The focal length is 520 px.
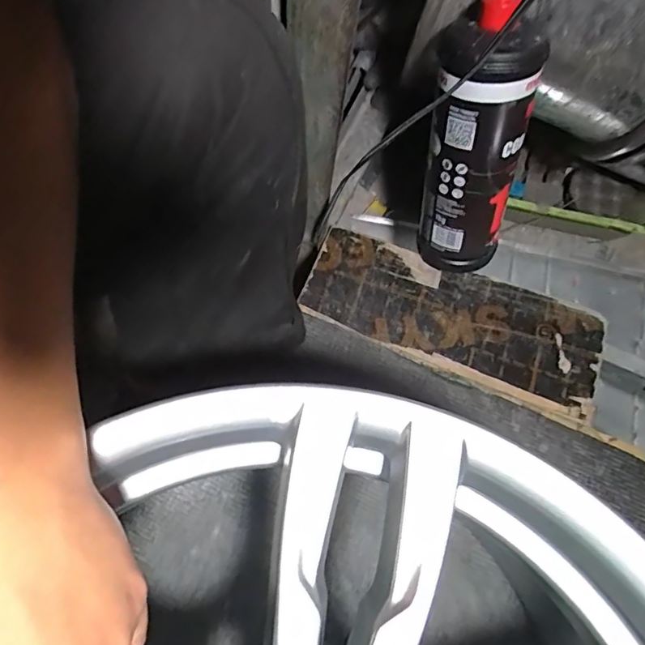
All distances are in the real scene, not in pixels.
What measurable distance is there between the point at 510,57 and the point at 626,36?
3.80 inches

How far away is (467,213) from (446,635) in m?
0.364

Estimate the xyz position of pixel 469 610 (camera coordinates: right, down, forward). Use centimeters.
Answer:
(12.4, 24.4, 45.7)

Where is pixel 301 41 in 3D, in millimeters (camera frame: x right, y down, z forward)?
(-13, -171, 307)

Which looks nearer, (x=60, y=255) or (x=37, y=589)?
(x=37, y=589)

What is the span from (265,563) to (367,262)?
0.304 meters

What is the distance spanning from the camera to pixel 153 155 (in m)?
0.262

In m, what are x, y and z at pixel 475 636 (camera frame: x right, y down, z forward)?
(0.128, 0.263, 0.453)

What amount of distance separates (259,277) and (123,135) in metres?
0.165

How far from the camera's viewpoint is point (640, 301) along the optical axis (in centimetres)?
75.0

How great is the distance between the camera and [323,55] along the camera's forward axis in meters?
0.315

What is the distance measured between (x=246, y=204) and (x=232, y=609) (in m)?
0.331

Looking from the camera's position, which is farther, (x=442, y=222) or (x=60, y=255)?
(x=442, y=222)

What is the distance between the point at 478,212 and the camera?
0.482 m

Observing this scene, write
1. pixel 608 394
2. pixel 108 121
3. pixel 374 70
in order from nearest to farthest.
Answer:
pixel 108 121 < pixel 374 70 < pixel 608 394

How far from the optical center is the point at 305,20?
0.297 metres

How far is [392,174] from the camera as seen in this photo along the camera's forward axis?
2.303 feet

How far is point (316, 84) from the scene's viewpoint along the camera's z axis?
0.345 metres

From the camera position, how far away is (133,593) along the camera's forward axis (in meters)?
0.227

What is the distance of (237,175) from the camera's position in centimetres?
29.4

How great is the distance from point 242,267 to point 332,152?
11.9cm

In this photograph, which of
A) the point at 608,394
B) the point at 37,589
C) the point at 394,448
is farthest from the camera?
the point at 608,394

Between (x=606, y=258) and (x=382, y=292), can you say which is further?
(x=606, y=258)
